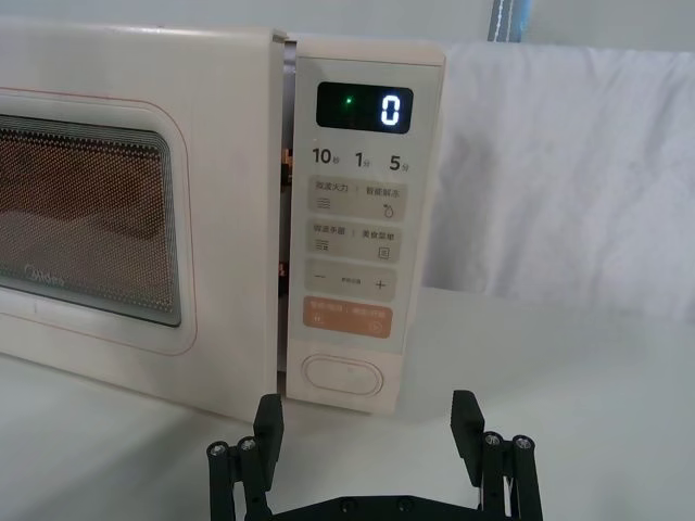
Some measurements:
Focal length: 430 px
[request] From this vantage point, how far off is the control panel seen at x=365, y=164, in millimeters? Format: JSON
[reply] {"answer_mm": 241}
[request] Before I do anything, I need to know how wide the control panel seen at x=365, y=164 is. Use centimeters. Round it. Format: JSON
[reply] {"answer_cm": 8}
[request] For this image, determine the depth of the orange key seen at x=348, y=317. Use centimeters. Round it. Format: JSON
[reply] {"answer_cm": 28}
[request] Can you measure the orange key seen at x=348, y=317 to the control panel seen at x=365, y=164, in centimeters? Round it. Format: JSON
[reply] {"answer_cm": 10}
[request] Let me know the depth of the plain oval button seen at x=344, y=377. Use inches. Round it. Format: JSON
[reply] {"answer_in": 12}
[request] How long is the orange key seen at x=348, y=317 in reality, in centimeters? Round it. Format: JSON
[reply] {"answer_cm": 6}
